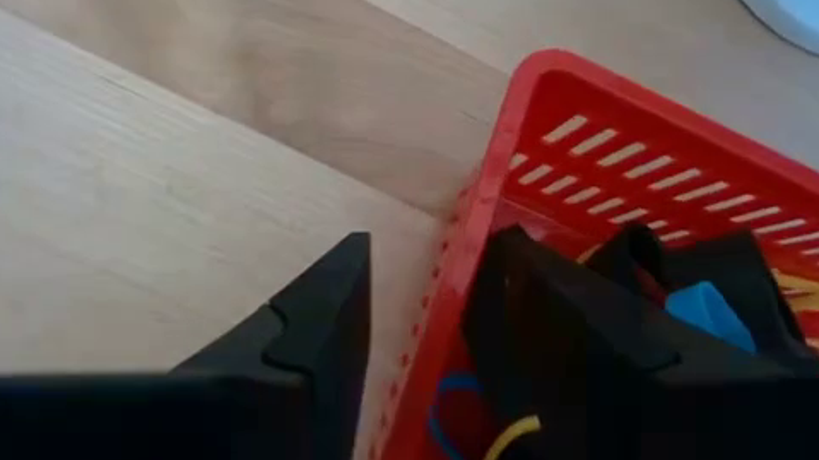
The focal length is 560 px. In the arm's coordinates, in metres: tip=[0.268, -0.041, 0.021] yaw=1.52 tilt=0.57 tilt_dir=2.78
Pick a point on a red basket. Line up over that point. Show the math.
Red basket: pixel (606, 158)
Where the gripper would land: (446, 258)
Error right in the picture ≈ 0.038 m
Error up in the picture ≈ 0.022 m
Picture right, in the arm's axes = (cos(yaw), sin(yaw)) = (cos(1.52), sin(1.52)) = (0.051, 0.999)
Picture up, in the arm's axes = (-sin(yaw), cos(yaw)) = (-0.999, 0.051)
Move = error right × picture right + error up × picture up = 0.038 × (0.051, 0.999) + 0.022 × (-0.999, 0.051) = (-0.020, 0.039) m
New position = tip + move = (0.268, -0.041) + (-0.020, 0.039) = (0.248, -0.002) m
Distance to move = √((-0.020)² + 0.039²) = 0.044 m
Lined up before moving (within 0.02 m)? 0.044 ≥ 0.02, so no
